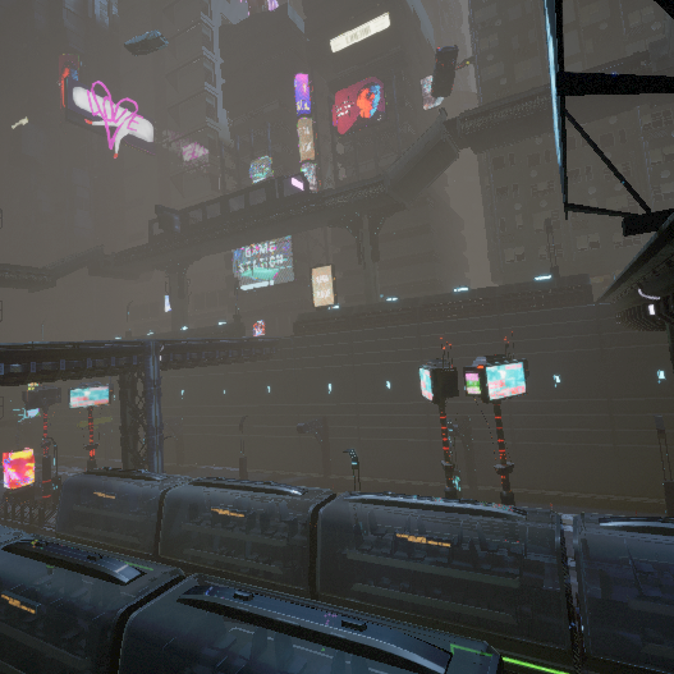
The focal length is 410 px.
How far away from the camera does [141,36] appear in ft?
135

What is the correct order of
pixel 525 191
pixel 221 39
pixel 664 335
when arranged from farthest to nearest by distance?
1. pixel 221 39
2. pixel 525 191
3. pixel 664 335

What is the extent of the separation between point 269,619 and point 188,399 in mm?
38380

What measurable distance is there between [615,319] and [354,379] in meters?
19.2

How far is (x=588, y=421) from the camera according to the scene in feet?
83.9

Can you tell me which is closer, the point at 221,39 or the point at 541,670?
the point at 541,670

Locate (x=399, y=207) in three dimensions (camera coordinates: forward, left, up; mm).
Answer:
(35652, -5677, 11613)

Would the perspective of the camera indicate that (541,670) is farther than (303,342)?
No

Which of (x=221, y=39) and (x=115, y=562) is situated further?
(x=221, y=39)

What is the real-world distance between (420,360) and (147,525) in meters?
20.1

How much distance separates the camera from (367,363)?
3357 cm

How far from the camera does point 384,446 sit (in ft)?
108

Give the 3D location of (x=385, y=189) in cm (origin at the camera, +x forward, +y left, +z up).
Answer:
(3261, -404, 1210)

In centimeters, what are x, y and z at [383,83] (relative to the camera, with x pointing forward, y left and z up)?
(4198, -500, 2718)

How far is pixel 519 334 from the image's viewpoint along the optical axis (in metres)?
27.5

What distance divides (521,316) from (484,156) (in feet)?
67.5

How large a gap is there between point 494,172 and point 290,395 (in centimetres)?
2836

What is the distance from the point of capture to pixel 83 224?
3042 inches

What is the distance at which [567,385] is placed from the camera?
86.3 ft

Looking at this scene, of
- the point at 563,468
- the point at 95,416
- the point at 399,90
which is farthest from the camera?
the point at 95,416

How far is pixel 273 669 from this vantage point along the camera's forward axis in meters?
9.97

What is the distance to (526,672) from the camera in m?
11.5

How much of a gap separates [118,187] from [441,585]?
88.5 meters
